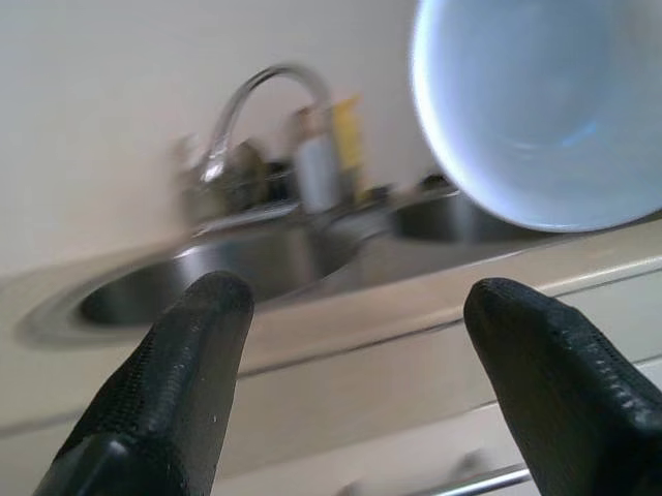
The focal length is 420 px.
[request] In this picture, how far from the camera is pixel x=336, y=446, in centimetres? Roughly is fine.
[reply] 29cm.
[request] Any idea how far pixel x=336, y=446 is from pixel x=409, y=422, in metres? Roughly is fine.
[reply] 0.05m.
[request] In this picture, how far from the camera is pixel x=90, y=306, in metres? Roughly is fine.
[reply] 0.55m.
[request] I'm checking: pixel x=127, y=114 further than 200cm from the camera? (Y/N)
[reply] N.
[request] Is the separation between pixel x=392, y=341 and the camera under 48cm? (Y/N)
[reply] Y.
